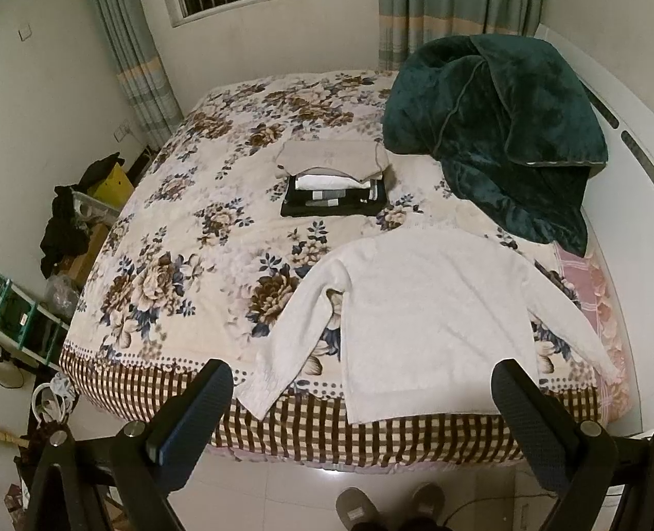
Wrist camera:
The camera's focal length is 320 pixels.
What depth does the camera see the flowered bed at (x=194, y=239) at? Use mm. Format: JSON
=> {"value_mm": 979}
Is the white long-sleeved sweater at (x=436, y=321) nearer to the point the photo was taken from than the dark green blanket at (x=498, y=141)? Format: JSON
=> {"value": true}
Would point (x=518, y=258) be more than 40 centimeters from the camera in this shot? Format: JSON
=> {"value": true}
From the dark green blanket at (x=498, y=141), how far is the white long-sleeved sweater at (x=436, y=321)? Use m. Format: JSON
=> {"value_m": 0.678}
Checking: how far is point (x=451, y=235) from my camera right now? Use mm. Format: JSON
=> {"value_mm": 861}
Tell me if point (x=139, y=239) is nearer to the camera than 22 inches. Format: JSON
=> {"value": false}
